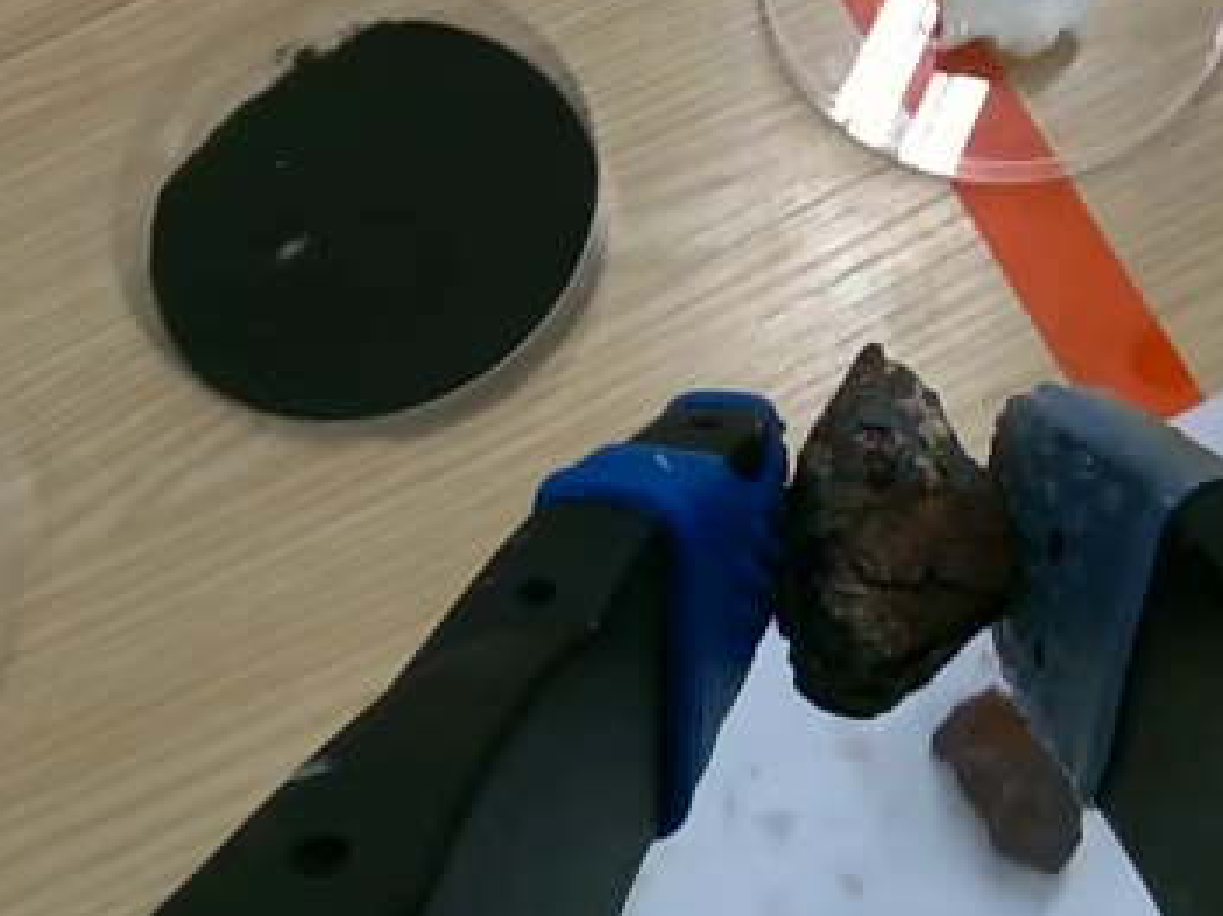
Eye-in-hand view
(1) Not the length, the width: how wide is the dark brown mineral chunk at (896, 522)?
Solution: 0.027 meters
